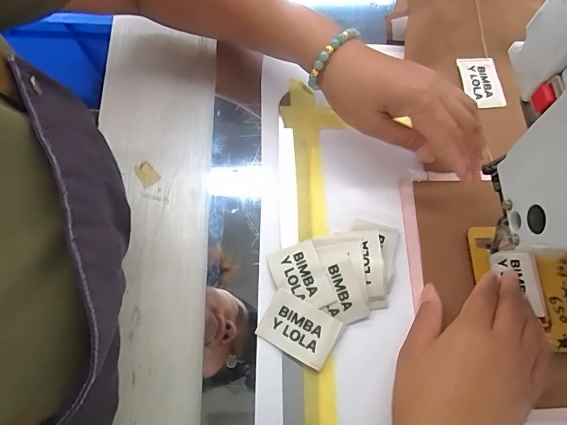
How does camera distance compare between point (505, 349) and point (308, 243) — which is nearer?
point (505, 349)

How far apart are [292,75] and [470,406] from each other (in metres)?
0.320

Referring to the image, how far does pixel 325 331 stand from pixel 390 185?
5.66 inches

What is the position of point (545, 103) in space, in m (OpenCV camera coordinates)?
(0.153, -0.064, 0.215)

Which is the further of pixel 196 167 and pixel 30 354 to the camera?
pixel 196 167

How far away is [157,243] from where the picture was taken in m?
0.348

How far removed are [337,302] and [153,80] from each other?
0.297 m

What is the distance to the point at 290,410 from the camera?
28.9cm

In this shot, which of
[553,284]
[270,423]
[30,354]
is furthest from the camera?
[553,284]

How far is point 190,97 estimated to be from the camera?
0.404 meters

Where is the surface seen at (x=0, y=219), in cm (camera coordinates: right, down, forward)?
(-15.0, 0.4, 21.2)

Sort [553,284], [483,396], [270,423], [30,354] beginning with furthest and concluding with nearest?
[553,284]
[270,423]
[483,396]
[30,354]

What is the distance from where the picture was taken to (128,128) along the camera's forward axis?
15.39 inches

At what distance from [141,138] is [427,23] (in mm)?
306

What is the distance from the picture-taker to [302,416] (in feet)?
0.941

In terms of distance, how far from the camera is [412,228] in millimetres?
332

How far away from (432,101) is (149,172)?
259mm

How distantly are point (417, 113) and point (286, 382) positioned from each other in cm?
22.8

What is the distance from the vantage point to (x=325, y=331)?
29.8 centimetres

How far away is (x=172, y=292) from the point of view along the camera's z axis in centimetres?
33.4

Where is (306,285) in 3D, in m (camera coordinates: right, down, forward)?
(0.019, 0.059, 0.308)

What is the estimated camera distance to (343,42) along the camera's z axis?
29.5 centimetres

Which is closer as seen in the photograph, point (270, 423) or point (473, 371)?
point (473, 371)
